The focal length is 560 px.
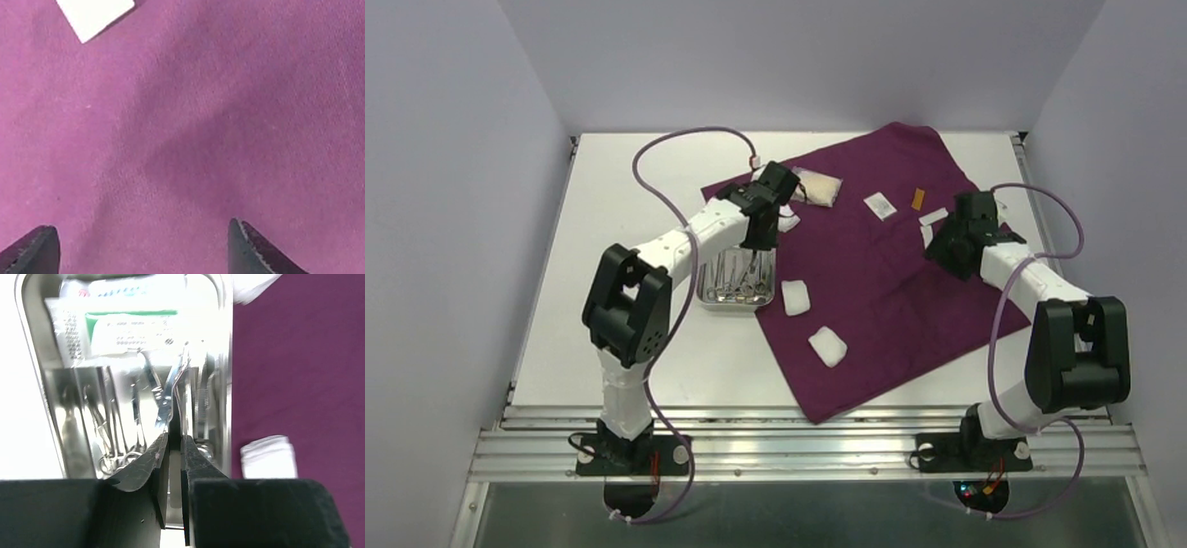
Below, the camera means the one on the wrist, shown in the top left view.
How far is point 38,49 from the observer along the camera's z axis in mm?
195

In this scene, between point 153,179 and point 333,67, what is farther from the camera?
point 153,179

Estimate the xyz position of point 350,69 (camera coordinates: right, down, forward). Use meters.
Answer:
(0.053, -0.021, 0.177)

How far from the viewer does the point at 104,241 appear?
20.8 cm

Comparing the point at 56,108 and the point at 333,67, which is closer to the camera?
the point at 333,67

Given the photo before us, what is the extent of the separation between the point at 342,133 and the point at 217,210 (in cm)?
5.0

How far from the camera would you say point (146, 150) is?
0.644 feet

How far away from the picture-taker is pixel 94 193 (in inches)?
8.02

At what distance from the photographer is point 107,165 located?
20.0 centimetres

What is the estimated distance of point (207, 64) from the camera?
18.5cm

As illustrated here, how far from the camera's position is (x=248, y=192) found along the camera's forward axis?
193mm

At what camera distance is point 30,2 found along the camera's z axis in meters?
0.191

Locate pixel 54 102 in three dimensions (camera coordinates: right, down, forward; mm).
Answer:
(-46, -12, 198)

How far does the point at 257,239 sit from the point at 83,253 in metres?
0.102

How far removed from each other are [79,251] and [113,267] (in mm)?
15

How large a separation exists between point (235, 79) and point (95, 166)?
6.0 centimetres

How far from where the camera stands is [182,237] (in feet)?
0.661

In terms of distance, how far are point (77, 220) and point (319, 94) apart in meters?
0.099

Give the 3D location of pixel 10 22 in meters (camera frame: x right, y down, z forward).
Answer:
(-0.061, -0.040, 0.194)

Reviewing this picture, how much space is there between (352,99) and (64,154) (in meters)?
0.102
